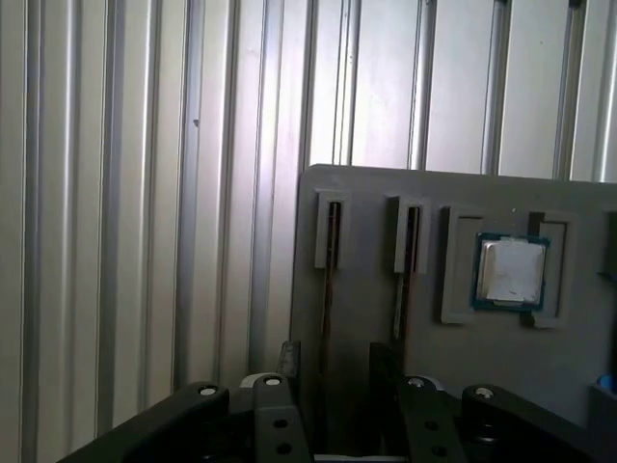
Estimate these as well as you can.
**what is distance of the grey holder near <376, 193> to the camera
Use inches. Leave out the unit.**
7.4

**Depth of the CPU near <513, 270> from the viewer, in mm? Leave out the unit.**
182

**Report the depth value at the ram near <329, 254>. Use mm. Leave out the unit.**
183

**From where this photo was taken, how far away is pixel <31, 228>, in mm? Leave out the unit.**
195

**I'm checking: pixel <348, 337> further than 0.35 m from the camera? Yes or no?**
No

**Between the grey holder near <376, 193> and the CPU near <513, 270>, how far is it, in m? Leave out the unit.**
0.076

